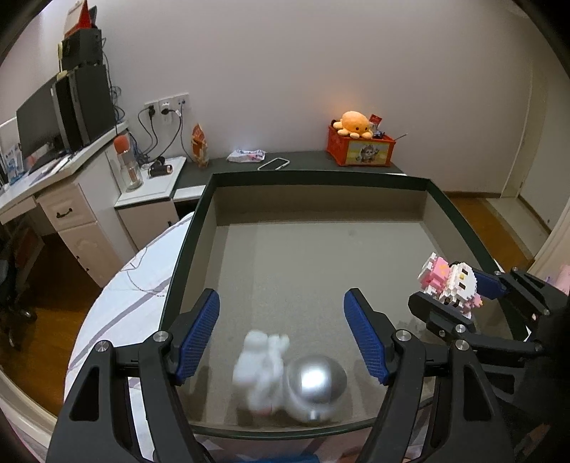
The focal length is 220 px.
The spot at <280, 251> sits 215 mm from the camera.
The spot at <143, 126> sits 877 mm from the camera.
The spot at <282, 394> sits 120 mm from the camera.
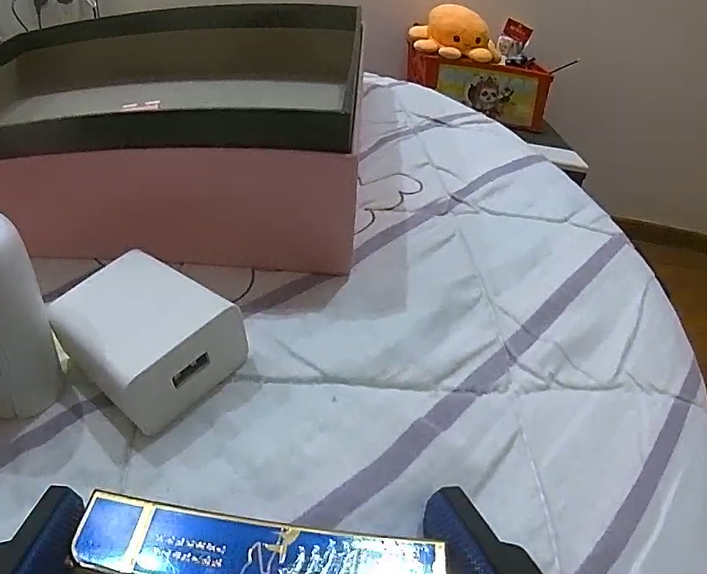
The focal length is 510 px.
The spot at <379, 131> sits 272 mm from the camera.
The spot at <329, 446> sits 120 mm from the camera.
The spot at <101, 450> sits 113 mm from the camera.
